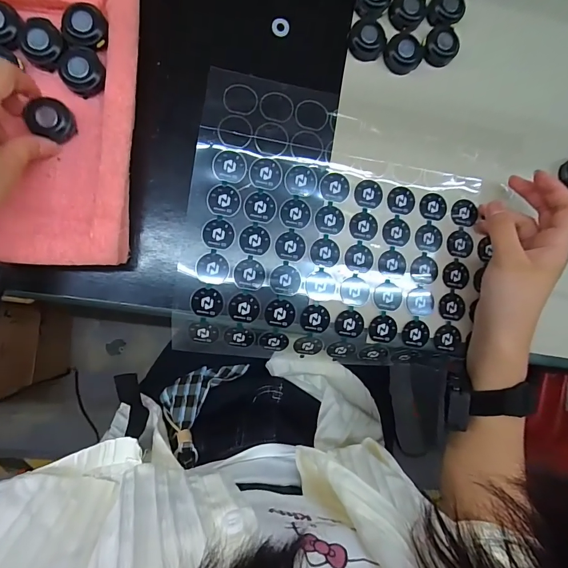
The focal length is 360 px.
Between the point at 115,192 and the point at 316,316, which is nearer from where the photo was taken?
the point at 115,192

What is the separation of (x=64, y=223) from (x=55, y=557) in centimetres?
20.5

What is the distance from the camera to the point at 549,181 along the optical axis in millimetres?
278

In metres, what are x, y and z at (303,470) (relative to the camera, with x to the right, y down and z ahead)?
(0.017, 0.156, 0.304)

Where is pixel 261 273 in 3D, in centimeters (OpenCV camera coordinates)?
(-1.8, -0.8, 28.9)

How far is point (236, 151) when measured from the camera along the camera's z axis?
28.7 centimetres

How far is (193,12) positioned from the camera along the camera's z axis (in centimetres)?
30.7

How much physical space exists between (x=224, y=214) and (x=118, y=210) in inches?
3.03

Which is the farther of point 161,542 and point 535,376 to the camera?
point 535,376

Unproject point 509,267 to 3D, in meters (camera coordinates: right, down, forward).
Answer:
(0.162, -0.012, 0.260)

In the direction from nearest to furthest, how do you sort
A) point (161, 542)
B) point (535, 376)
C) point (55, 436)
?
point (161, 542) < point (535, 376) < point (55, 436)

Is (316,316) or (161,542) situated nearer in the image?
(161,542)

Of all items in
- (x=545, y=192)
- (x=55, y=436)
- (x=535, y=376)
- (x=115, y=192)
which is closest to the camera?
(x=115, y=192)

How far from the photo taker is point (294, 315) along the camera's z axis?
29.3 centimetres

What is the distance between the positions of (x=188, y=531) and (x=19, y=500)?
10.5 cm

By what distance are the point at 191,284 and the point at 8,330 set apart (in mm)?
590

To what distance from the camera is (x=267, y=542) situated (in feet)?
0.579

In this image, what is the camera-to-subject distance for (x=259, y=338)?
29.9 cm

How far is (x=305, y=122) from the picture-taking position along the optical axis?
0.294 metres

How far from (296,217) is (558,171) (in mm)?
242

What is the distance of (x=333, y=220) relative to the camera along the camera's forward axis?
29.9cm

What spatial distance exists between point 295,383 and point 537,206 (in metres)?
0.289

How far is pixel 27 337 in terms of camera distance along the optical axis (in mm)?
716
